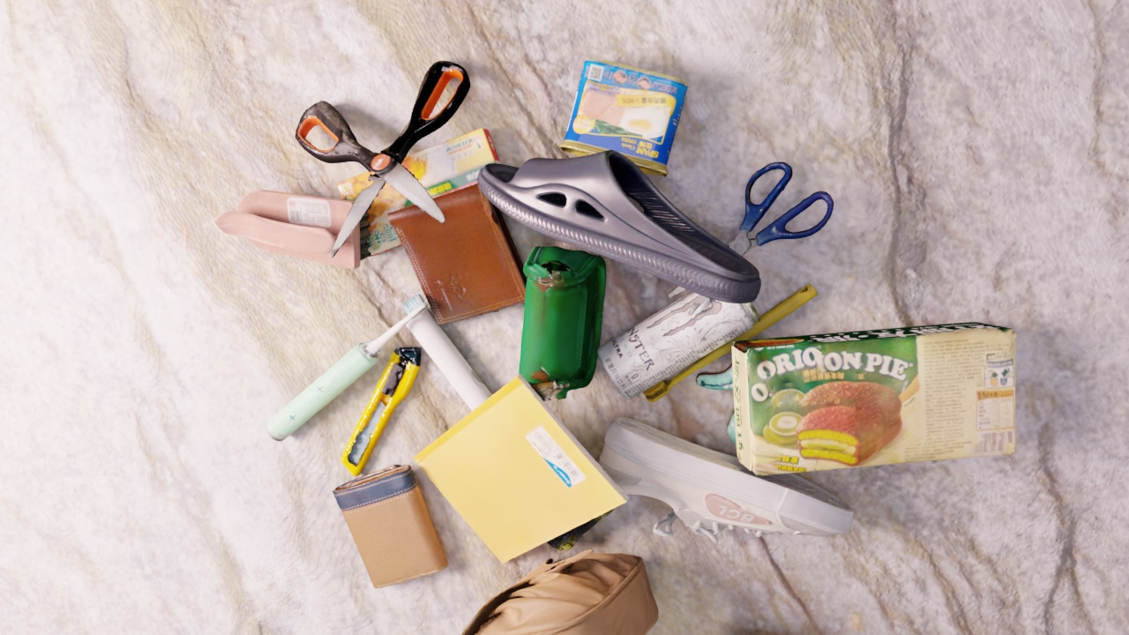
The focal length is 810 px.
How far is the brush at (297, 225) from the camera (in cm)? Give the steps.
Edges: (216, 220), (361, 253)
Real span parallel to the image plane ≈ 14.1 cm
Apparent span = √((361 − 216)² + (253 − 220)²) = 149 px
Distance = focal length × real span / apparent span = 810 × 14.1 / 149 = 76.7 cm
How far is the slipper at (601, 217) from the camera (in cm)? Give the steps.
Edges: (481, 168), (760, 278)
Real span parallel to the image plane ≈ 26.0 cm
Apparent span = √((760 − 481)² + (278 − 168)²) = 300 px
Distance = focal length × real span / apparent span = 810 × 26.0 / 300 = 70.2 cm
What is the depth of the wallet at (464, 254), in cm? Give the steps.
Edges: (437, 196), (485, 313)
Real span parallel to the image plane ≈ 12.0 cm
Apparent span = √((485 − 437)² + (313 − 196)²) = 126 px
Distance = focal length × real span / apparent span = 810 × 12.0 / 126 = 77.1 cm
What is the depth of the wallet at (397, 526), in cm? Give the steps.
Edges: (369, 473), (410, 580)
Real span parallel to the image plane ≈ 11.7 cm
Apparent span = √((410 − 369)² + (580 − 473)²) = 115 px
Distance = focal length × real span / apparent span = 810 × 11.7 / 115 = 82.4 cm
